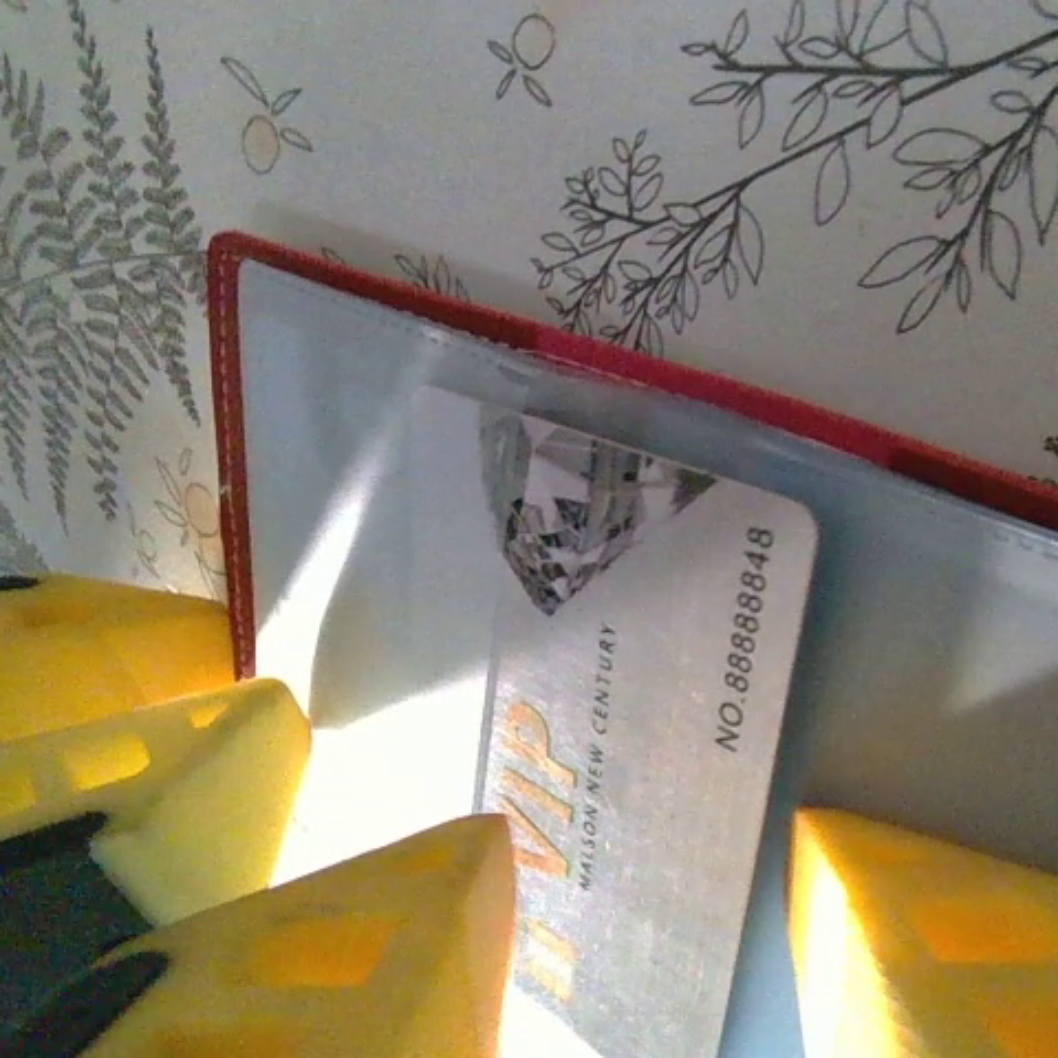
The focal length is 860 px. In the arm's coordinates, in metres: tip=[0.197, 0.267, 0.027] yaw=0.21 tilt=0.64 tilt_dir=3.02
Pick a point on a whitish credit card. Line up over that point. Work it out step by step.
Whitish credit card: at (651, 596)
Spot straight below the gripper: (673, 836)
Offset right in the picture ≈ -0.002 m
Offset up in the picture ≈ 0.028 m
Picture right, in the arm's axes = (cos(yaw), sin(yaw)) = (cos(0.21), sin(0.21)) = (0.978, 0.208)
Picture up, in the arm's axes = (-sin(yaw), cos(yaw)) = (-0.208, 0.978)
Move = offset right × picture right + offset up × picture up = -0.002 × (0.978, 0.208) + 0.028 × (-0.208, 0.978) = (-0.008, 0.027) m
New position = tip + move = (0.197, 0.267) + (-0.008, 0.027) = (0.189, 0.294) m
Length of the move = √((-0.008)² + 0.027²) = 0.028 m
Lined up to begin with (within 0.02 m)? 0.028 ≥ 0.02, so no
